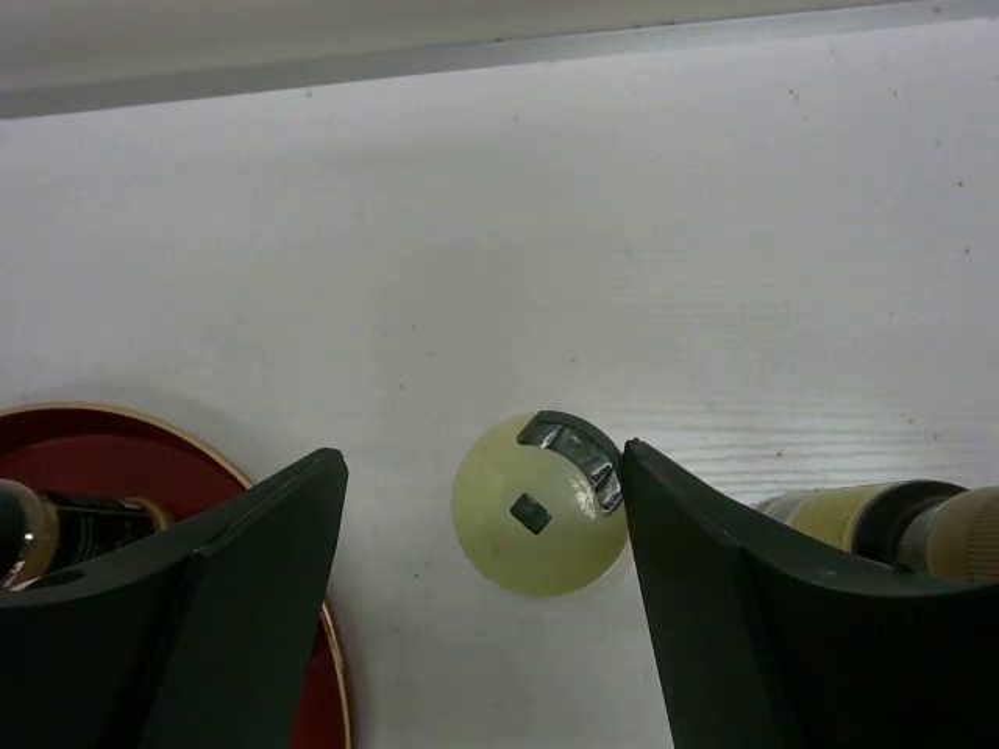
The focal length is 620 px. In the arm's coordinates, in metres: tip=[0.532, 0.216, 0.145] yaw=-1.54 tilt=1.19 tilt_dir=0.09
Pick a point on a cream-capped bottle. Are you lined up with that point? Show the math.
Cream-capped bottle: at (531, 507)
Going straight down, the gripper lands at: (488, 466)
Offset right in the picture ≈ 0.011 m
Offset up in the picture ≈ -0.011 m
Picture right, in the arm's axes = (cos(yaw), sin(yaw)) = (cos(-1.54), sin(-1.54)) = (0.031, -1.000)
Picture up, in the arm's axes = (-sin(yaw), cos(yaw)) = (1.000, 0.031)
Move = offset right × picture right + offset up × picture up = 0.011 × (0.031, -1.000) + (-0.011) × (1.000, 0.031) = (-0.011, -0.011) m
Target = tip + move = (0.532, 0.216) + (-0.011, -0.011) = (0.521, 0.205) m
Length of the move = √((-0.011)² + (-0.011)²) = 0.016 m
Lined up (within 0.02 m)? 0.016 < 0.02, so yes
